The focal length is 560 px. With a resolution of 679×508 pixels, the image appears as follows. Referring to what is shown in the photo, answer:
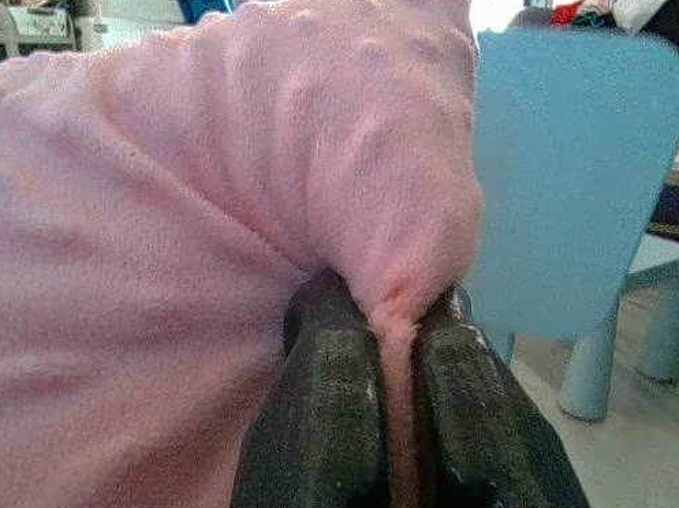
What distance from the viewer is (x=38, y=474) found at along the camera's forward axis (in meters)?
0.08

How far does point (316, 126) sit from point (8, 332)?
0.06 metres

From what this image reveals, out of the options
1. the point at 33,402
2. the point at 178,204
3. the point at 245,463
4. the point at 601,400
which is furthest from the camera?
the point at 601,400

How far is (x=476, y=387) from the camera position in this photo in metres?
0.07

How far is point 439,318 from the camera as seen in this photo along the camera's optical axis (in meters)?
0.07

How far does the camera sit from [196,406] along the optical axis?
89 millimetres

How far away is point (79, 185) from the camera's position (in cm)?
11.0

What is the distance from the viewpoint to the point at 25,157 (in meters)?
0.11

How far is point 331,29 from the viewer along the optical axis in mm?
112

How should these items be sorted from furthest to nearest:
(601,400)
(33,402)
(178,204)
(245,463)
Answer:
(601,400) > (178,204) > (33,402) > (245,463)

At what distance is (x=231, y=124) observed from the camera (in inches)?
4.32

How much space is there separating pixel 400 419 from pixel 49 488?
0.05 meters

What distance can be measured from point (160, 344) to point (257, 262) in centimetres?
2.3

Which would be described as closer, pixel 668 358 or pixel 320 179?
pixel 320 179

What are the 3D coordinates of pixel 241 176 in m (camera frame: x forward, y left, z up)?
(0.108, 0.019, 0.015)

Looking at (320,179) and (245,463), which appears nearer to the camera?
(245,463)

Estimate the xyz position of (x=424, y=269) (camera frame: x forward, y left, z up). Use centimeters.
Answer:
(7.8, -1.2, -0.2)

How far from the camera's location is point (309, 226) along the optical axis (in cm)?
10.2

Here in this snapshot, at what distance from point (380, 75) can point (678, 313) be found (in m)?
1.25

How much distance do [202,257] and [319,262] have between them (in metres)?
0.02

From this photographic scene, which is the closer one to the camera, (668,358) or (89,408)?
(89,408)

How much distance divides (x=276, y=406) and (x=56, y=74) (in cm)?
10.7

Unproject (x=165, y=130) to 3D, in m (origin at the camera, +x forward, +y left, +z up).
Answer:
(0.114, 0.036, 0.025)
